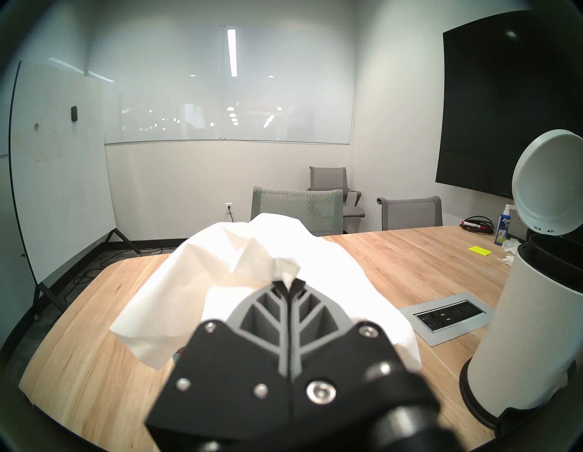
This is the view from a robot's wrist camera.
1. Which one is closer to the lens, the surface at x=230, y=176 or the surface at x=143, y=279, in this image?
The surface at x=143, y=279
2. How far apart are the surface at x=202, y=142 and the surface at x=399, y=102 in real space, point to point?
~1.88 m
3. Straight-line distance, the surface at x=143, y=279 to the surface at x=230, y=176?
~1.93 m
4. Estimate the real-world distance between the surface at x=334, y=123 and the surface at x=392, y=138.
~0.82 m
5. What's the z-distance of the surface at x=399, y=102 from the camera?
~1.71 m
